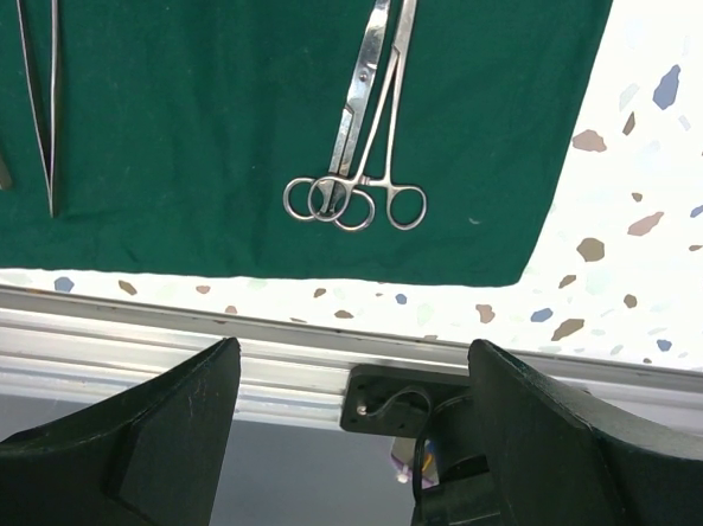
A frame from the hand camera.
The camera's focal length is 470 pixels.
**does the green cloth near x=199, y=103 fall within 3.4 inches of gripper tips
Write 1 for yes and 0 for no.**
0

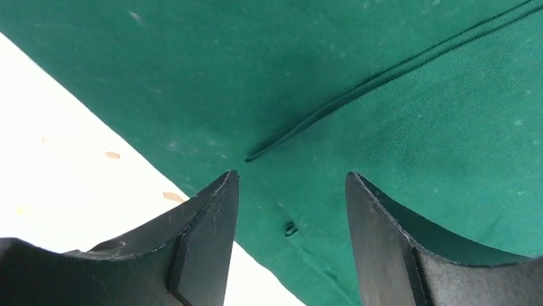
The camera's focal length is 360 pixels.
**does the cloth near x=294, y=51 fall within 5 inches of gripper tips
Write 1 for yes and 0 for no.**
1

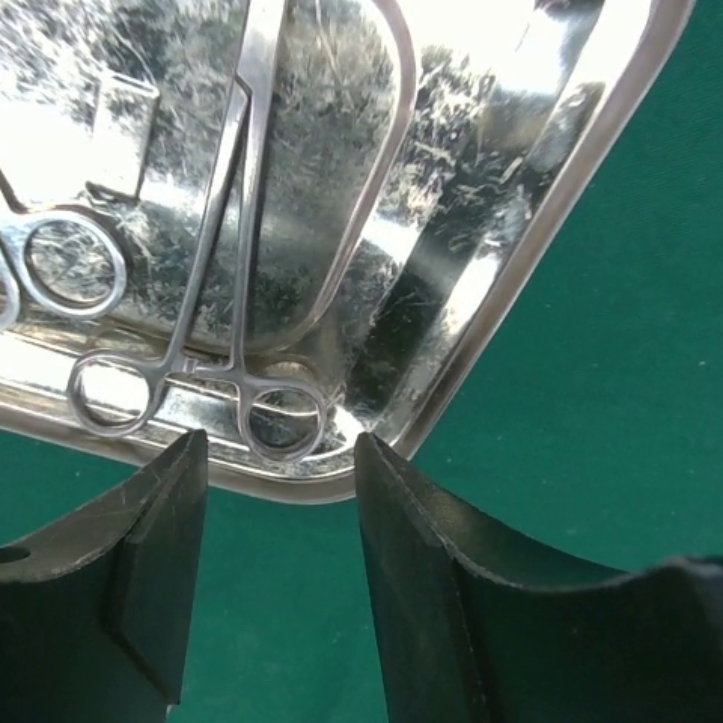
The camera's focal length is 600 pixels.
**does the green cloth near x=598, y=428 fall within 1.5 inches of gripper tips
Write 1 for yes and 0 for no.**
0

